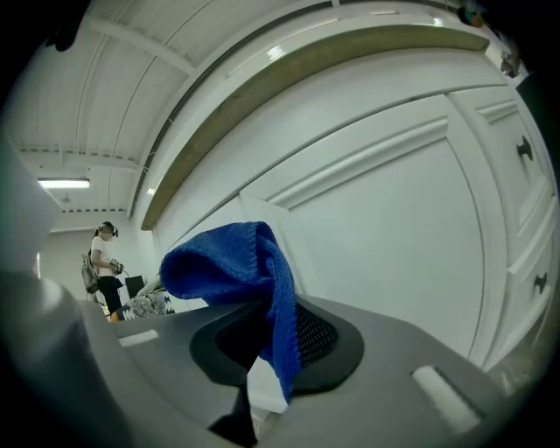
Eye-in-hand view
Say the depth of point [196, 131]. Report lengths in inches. 5.4
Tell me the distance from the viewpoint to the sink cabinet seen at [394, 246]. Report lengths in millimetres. 96
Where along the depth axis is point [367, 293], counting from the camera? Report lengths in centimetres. 10.5
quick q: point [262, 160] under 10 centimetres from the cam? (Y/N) N
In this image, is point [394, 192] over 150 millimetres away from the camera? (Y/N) N
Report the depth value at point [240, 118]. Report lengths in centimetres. 14.6
